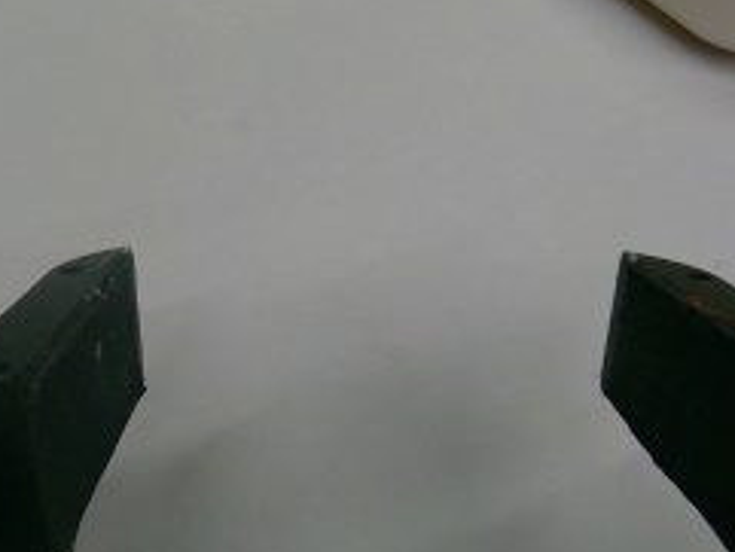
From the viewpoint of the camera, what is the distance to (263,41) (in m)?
0.23

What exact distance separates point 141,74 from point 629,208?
0.529ft

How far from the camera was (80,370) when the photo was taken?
0.08 m

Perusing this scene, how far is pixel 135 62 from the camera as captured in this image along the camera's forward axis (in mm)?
218

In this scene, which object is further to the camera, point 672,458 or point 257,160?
point 257,160

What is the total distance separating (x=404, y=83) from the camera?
22.9 centimetres

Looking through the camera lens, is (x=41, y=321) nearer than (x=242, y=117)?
Yes

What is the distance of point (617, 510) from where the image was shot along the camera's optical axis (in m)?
0.15

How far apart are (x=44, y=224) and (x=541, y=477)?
0.14 m

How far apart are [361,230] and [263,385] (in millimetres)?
55

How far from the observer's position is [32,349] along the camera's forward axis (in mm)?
67

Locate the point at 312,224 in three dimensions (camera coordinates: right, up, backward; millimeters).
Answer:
(-16, 15, -185)

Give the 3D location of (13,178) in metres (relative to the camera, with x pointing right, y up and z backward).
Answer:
(-0.100, 0.027, -0.177)

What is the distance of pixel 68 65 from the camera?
212 mm

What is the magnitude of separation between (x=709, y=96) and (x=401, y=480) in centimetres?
18.7

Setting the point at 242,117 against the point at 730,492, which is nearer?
the point at 730,492

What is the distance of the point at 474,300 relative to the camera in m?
0.18

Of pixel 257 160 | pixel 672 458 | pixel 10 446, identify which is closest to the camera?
pixel 10 446

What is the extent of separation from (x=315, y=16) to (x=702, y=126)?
142mm

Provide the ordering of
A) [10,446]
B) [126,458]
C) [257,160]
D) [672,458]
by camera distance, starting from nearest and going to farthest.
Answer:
[10,446] < [672,458] < [126,458] < [257,160]

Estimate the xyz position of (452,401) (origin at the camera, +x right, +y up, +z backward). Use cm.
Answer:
(2.0, -2.9, -15.9)

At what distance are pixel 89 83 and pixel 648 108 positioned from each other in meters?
0.19

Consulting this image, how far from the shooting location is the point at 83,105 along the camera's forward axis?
201mm
